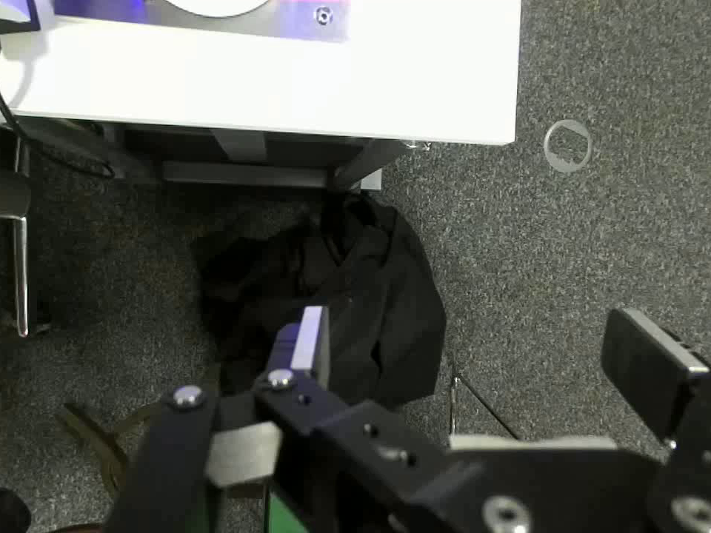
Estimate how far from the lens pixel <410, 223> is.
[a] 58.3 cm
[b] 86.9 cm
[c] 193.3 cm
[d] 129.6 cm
[d] 129.6 cm
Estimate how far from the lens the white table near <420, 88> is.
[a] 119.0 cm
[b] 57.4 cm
[b] 57.4 cm
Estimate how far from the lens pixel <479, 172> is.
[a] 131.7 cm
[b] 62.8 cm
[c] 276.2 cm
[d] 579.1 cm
[a] 131.7 cm
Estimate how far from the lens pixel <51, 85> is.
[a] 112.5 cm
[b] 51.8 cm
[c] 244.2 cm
[b] 51.8 cm
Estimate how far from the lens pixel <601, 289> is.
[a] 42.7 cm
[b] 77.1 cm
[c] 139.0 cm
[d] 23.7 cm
[c] 139.0 cm
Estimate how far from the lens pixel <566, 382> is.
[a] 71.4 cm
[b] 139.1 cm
[b] 139.1 cm
